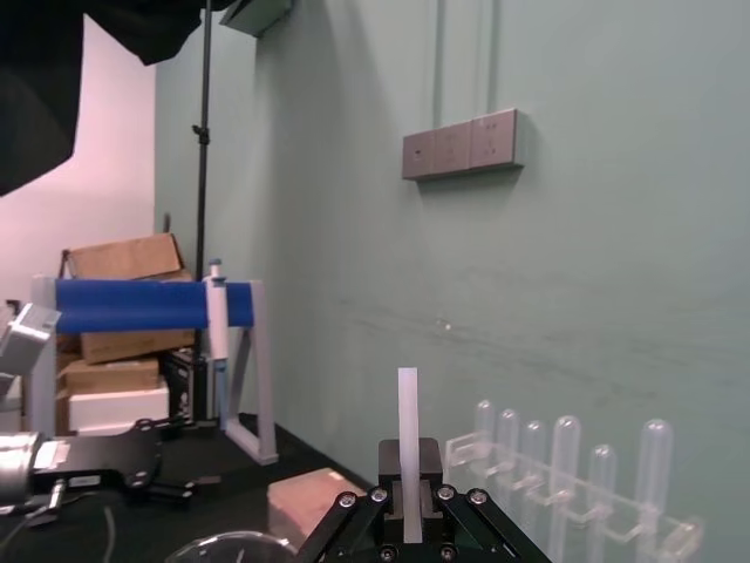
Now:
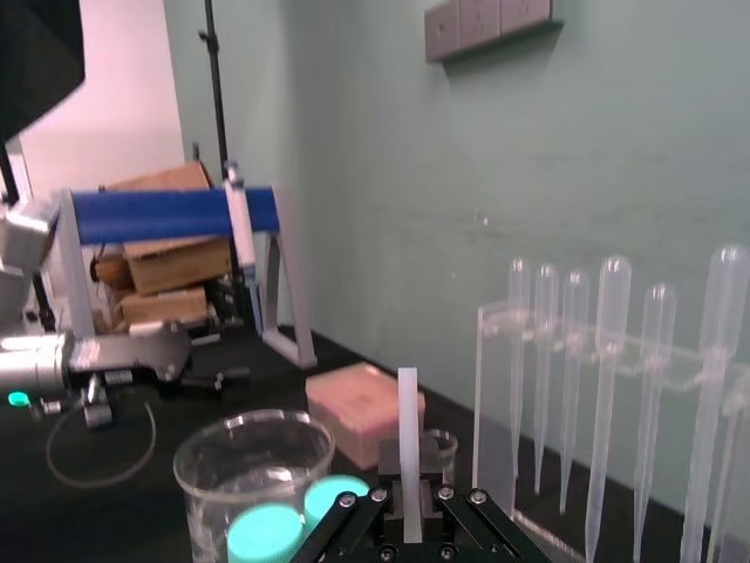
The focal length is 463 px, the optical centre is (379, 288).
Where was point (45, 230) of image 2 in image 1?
[45, 338]
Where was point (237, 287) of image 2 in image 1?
[196, 367]
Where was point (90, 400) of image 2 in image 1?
[53, 505]
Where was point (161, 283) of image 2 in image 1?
[112, 352]
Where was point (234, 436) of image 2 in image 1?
[206, 554]
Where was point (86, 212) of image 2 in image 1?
[64, 299]
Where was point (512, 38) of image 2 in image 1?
[479, 171]
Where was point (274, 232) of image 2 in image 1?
[248, 327]
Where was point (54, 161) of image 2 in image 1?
[18, 218]
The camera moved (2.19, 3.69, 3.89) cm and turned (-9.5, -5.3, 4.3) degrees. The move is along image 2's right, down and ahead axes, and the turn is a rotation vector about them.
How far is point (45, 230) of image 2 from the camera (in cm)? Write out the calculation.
In image 1: (45, 338)
Lens distortion: small
Corrected for the turn = (45, 338) rotated by (9.5, 5.3, -4.3) degrees = (110, 282)
Disparity in x = 110 - 45 = 65 px
Pixels from centre = 110 - 379 = -269 px
Depth = (focal length × move right - pixels from centre × move ahead) / disparity = (463 × 2.19 - (-269) × 3.89) / 65 = (1013.97 - (-1046.41)) / 65 = 2060.38 / 65 = 31.7 cm
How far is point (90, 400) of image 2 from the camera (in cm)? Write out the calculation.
In image 1: (53, 505)
Lens distortion: small
Corrected for the turn = (53, 505) rotated by (9.5, 5.3, -4.3) degrees = (143, 428)
Disparity in x = 143 - 90 = 53 px
Pixels from centre = 143 - 379 = -236 px
Depth = (focal length × move right - pixels from centre × move ahead) / disparity = (463 × 2.19 - (-236) × 3.89) / 53 = (1013.97 - (-918.04)) / 53 = 1932.01 / 53 = 36.5 cm
